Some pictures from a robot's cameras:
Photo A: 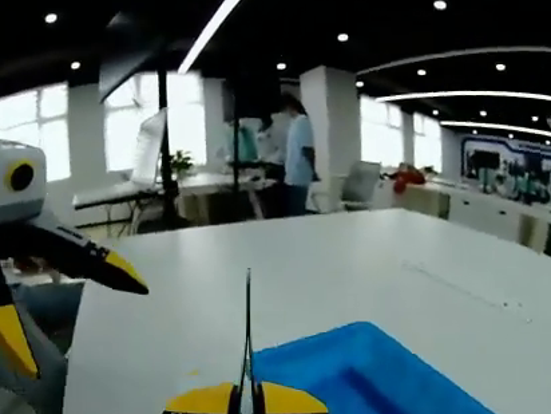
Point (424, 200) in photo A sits 268 cm from the camera.
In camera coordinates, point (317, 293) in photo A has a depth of 39 cm.
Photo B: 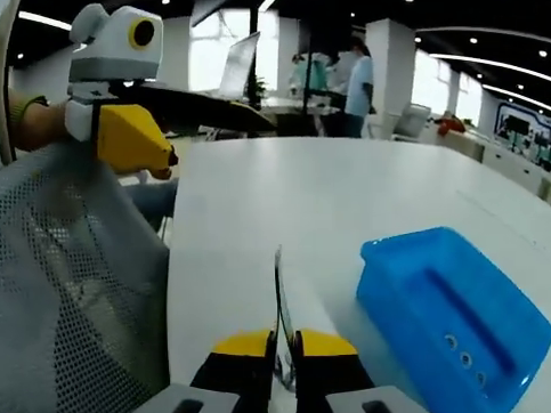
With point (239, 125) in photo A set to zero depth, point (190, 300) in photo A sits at -152 cm.
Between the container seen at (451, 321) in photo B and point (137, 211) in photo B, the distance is 32 cm.
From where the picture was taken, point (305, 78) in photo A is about 413 cm away.
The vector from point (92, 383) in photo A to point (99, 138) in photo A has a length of 426 cm.
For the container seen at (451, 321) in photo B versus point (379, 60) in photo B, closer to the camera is the container seen at (451, 321) in photo B.
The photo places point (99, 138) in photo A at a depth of 350 cm.
